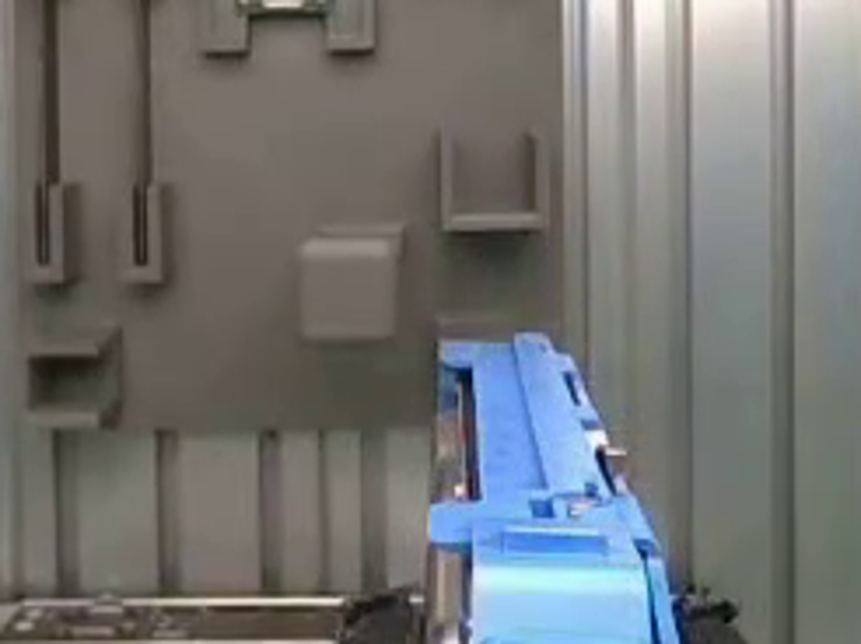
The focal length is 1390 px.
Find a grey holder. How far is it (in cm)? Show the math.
Location: (285, 64)
Edges: (15, 143), (554, 143)
Size in pixels = 554 - 15 = 539 px
Actual size ≈ 20.1 cm
Depth = focal length · actual size / size in pixels = 1390 · 20.1 / 539 = 51.8 cm
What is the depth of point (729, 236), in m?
0.53
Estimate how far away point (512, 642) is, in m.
0.13
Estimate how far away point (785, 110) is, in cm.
53.3
